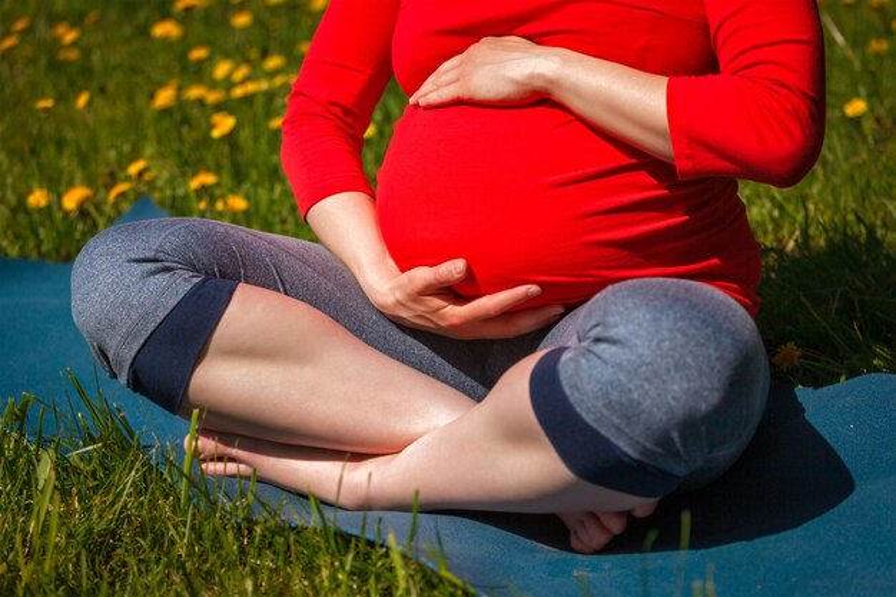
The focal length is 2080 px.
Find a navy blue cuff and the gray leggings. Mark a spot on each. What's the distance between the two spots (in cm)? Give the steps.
Navy blue cuff: pixel (588, 440), depth ≈ 194.7 cm
Gray leggings: pixel (587, 390), depth ≈ 194.0 cm
Difference across the image ≈ 4.7 cm
Depth difference = 194.7 − 194.0 = 0.7 cm
Total distance = √(difference across the image² + depth difference²) = √(4.7² + 0.7²) = 4.8 cm
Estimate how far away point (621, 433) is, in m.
1.94
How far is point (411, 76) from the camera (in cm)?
229.4
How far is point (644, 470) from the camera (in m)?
1.96
